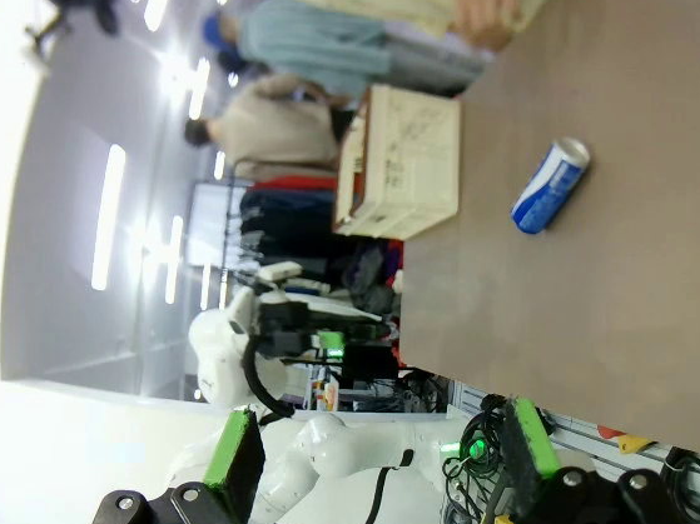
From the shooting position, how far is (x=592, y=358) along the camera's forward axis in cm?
44.4

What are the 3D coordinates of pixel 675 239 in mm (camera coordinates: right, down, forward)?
(296, -22, 340)

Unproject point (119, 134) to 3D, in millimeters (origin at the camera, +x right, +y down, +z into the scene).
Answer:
(-1762, -976, 3079)

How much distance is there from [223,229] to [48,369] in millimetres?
2234

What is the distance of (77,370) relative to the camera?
2.648 metres

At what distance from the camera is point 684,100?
0.325 meters

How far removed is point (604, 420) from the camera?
1.332ft

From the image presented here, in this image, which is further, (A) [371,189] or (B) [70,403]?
(B) [70,403]

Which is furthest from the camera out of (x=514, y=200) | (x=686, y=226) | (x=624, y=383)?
(x=514, y=200)

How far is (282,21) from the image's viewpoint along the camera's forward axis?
189.3 centimetres

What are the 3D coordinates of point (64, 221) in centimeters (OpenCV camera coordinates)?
(-182.5, -26.4, 250.7)

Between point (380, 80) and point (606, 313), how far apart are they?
6.351ft

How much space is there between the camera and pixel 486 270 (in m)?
0.739

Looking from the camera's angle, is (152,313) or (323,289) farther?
(152,313)

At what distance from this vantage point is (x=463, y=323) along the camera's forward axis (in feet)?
2.660

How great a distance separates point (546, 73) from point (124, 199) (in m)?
3.404

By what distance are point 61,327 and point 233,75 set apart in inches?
76.20

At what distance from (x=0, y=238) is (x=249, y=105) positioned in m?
1.581

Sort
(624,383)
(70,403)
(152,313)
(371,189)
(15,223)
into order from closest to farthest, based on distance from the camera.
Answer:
(624,383) < (371,189) < (70,403) < (15,223) < (152,313)

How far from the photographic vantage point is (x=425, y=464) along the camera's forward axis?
3.039 ft

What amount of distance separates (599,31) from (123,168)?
3.480 meters

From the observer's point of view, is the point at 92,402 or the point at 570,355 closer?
the point at 570,355

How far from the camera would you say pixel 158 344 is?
404.4 centimetres
